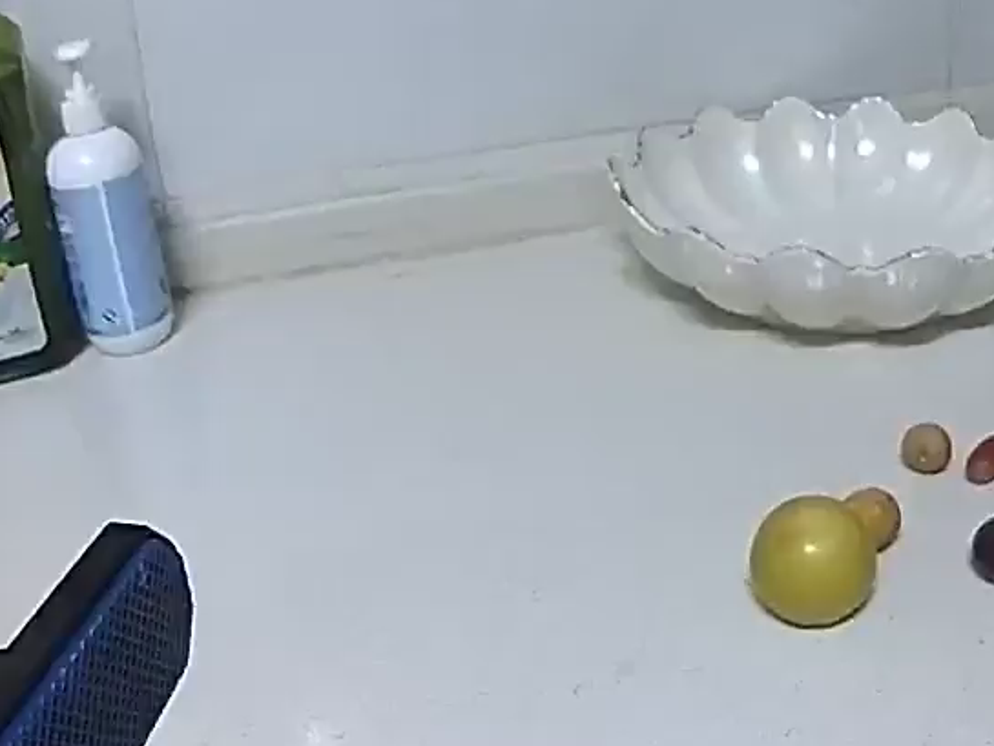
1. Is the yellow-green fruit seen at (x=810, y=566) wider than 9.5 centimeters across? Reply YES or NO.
NO
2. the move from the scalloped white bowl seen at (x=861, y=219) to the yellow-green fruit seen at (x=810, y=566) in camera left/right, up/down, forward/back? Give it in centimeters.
left 8.6 centimeters, then down 12.5 centimeters, then back 36.7 centimeters
